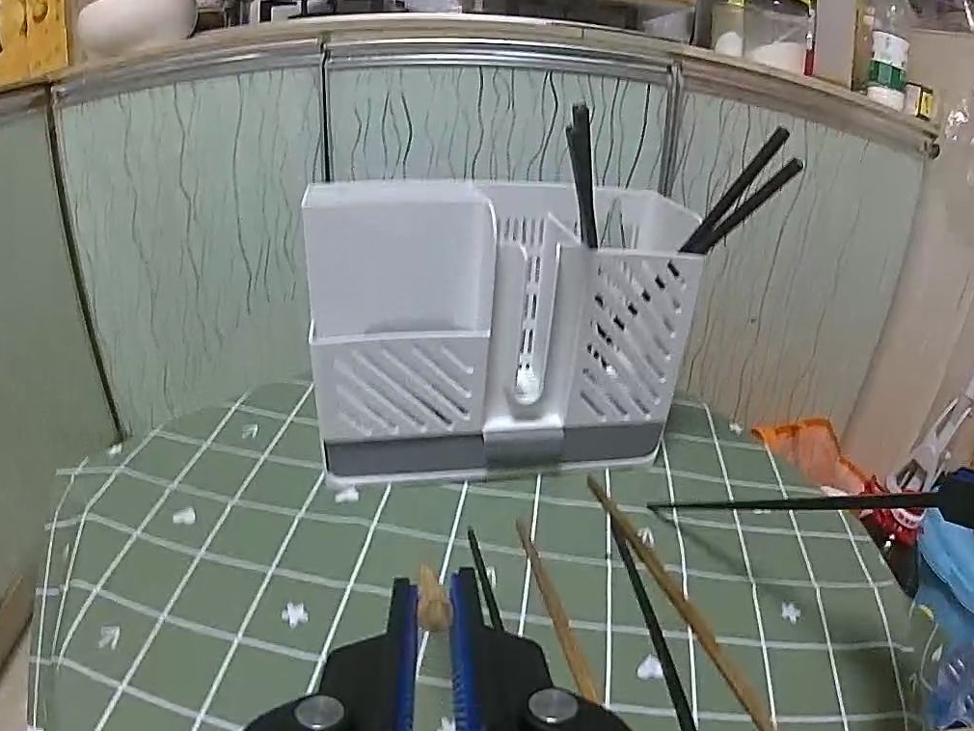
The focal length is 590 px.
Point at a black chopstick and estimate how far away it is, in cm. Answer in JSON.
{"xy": [772, 146], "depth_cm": 25.7}
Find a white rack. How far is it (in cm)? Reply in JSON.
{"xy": [473, 341], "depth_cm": 33.8}
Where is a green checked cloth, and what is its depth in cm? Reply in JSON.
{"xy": [204, 572], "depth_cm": 33.1}
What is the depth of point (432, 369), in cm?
34.7
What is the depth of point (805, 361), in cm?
79.7
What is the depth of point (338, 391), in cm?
34.7
